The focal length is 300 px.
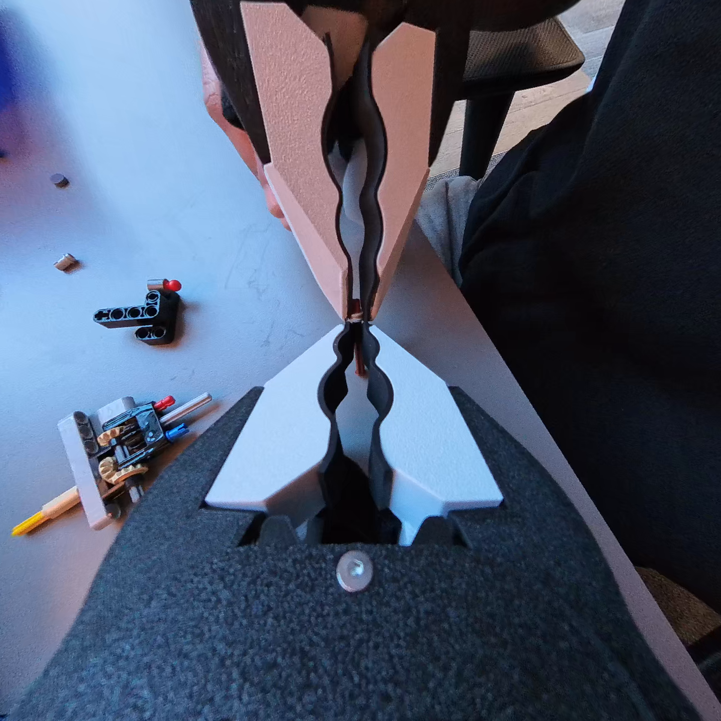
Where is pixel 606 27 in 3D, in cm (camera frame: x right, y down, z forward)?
(107.8, -145.8, 132.7)

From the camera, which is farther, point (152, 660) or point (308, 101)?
point (308, 101)

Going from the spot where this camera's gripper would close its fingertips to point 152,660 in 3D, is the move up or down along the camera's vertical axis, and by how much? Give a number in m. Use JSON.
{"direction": "down", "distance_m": 0.055}

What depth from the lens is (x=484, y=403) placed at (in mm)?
154

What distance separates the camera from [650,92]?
0.479 ft

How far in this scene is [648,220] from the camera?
15.5 cm

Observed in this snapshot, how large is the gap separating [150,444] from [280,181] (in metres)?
0.122

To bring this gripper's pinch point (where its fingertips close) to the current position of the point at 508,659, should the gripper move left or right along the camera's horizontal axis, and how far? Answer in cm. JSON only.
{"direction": "right", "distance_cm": 2.0}

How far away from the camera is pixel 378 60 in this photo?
0.101 m

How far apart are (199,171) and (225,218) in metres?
0.042

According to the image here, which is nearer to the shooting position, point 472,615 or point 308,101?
point 472,615

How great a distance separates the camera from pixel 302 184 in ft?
0.350

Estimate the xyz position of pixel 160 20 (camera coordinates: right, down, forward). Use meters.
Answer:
(-0.159, -0.269, 0.240)

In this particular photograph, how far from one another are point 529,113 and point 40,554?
1740 mm

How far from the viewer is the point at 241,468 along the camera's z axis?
71 mm

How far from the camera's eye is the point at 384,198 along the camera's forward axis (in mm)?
115

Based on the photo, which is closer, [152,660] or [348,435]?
[152,660]

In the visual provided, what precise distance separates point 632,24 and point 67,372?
0.364m

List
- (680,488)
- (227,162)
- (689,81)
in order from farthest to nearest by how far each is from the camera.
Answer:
(227,162), (680,488), (689,81)

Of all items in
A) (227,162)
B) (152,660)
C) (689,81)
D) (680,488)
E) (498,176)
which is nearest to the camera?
(152,660)

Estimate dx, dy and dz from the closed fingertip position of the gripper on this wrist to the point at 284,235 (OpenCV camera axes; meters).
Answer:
(-0.046, -0.061, 0.029)

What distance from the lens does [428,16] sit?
102mm

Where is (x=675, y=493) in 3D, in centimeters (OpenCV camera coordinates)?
(16.8, 7.1, 16.2)

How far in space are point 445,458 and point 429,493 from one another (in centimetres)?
1.1

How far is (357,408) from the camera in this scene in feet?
0.498

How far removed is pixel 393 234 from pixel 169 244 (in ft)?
0.459

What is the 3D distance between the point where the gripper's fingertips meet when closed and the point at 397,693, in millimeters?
128
